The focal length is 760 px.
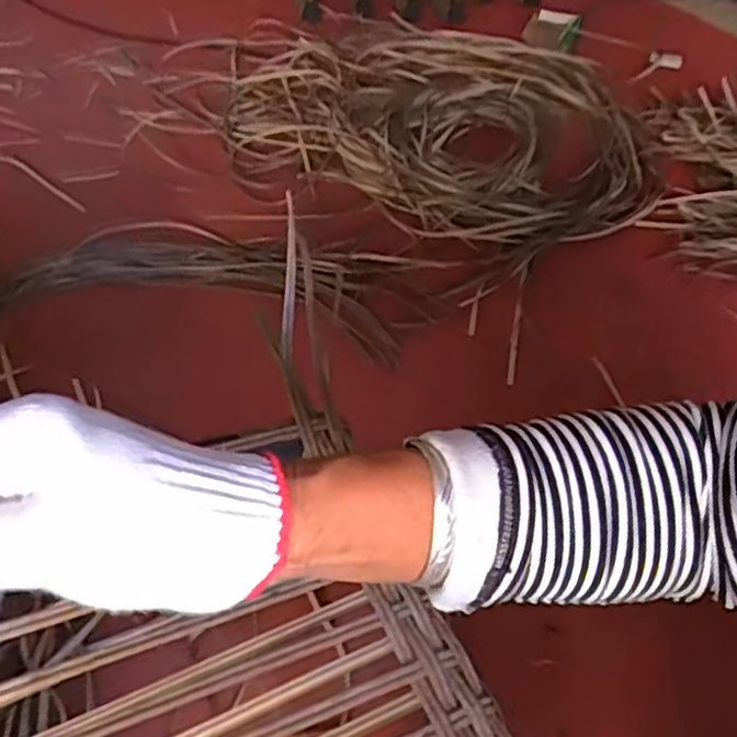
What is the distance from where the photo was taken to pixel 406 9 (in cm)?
173.5

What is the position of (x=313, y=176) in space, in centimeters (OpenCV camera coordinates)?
(-9.8, -34.0, 133.8)

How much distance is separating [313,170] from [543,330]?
0.518 metres

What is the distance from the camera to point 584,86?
156.2 cm

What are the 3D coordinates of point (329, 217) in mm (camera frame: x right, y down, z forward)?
(-64, -248, 1248)

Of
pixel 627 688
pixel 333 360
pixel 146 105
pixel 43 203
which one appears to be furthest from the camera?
pixel 146 105

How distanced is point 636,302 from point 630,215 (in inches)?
8.34

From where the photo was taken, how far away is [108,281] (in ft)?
3.754

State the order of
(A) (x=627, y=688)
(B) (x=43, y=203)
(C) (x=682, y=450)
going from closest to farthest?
(C) (x=682, y=450) < (A) (x=627, y=688) < (B) (x=43, y=203)

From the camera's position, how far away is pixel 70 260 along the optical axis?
1113 millimetres

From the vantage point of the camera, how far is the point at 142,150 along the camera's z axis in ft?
4.180

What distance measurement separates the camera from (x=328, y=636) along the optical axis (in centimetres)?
36.4

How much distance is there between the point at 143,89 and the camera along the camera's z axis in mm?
1489

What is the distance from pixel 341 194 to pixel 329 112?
8.10 inches

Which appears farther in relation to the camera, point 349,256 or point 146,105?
point 146,105

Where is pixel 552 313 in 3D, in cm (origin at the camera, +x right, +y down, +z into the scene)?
(27.8, -8.4, 114.6)

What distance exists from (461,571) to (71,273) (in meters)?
0.969

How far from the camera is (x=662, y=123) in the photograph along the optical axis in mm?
1545

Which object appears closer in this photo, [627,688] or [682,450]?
[682,450]

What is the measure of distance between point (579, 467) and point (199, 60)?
1.500 metres

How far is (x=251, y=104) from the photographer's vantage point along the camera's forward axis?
1.429m

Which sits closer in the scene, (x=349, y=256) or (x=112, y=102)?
(x=349, y=256)

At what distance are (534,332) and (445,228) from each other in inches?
9.42
